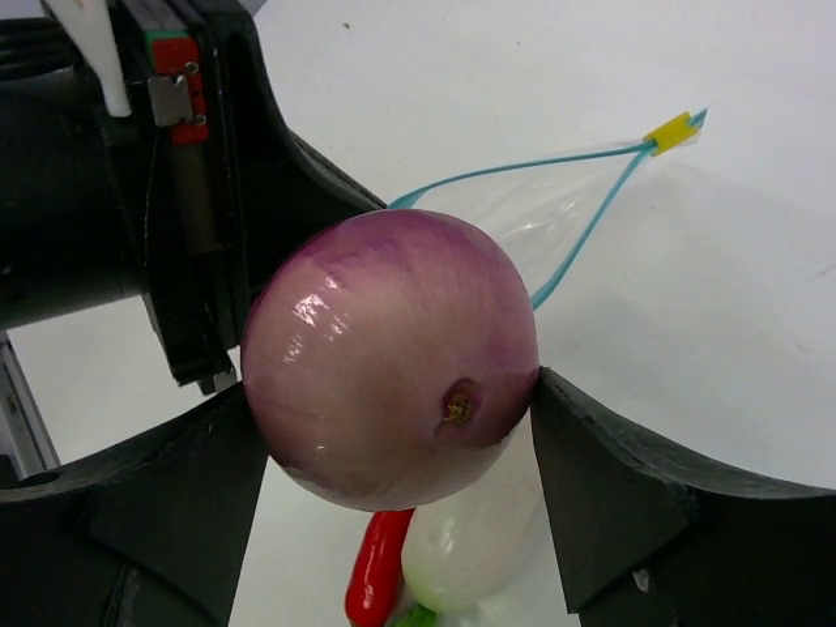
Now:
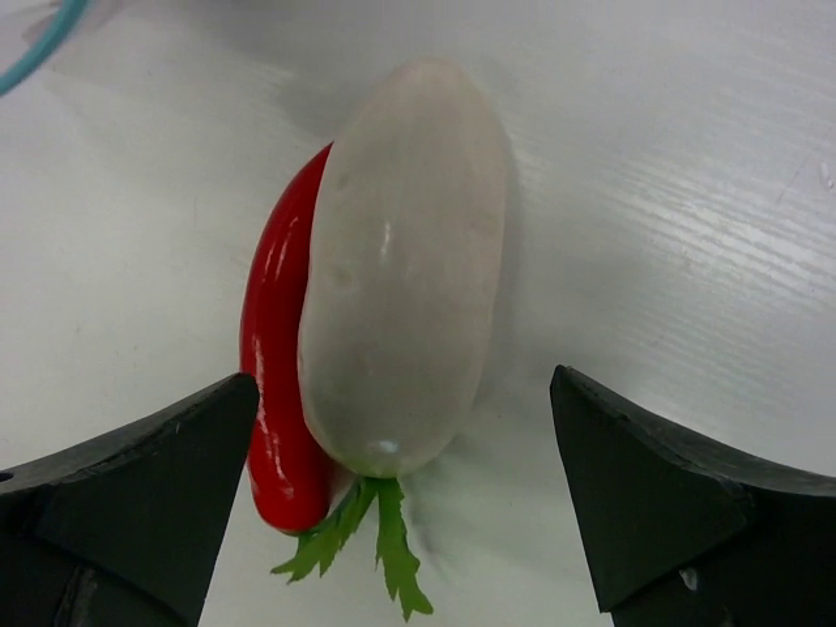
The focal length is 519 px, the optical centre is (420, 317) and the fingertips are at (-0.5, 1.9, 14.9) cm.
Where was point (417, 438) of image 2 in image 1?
[457, 590]
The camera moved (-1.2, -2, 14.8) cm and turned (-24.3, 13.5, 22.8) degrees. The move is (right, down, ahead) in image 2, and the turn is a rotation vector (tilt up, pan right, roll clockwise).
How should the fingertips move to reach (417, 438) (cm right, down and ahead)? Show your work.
In image 1: (457, 590)
Lens distortion: small
With the camera's turn undone = (457, 590) rotated by (24.3, -13.5, -22.8) degrees = (389, 344)
Disparity in y = 344 - 438 = -94 px
Pixels from centre = 344 - 317 = 27 px
Depth = (focal length · move down - pixels from centre · move ahead) / disparity = (519 · (-2) - 27 · 14.8) / (-94) = (-1038 - 399.6) / (-94) = -1437.6 / (-94) = 15.3 cm
Right of the camera = (x - centre x) · depth / focal length = (417 - 420) · 15.3 / 519 = -0.1 cm
Down from the camera = (y - centre y) · depth / focal length = (438 - 317) · 15.3 / 519 = 3.6 cm
From the fingertips = (right, down, depth) - fingertips = (-0.1, 3.6, 15.3) - (-0.5, 1.9, 14.9) = (0.4, 1.7, 0.4) cm
Between the fingers? maybe
